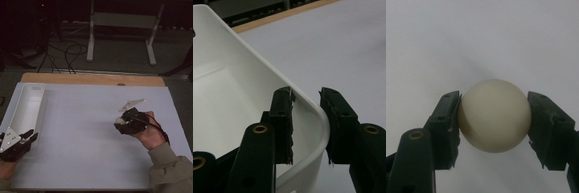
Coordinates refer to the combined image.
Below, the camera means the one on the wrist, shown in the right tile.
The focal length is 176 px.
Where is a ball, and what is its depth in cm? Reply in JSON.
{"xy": [494, 115], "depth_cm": 8.4}
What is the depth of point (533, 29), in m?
0.279
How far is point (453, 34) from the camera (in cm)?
26.2
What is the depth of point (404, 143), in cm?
6.4
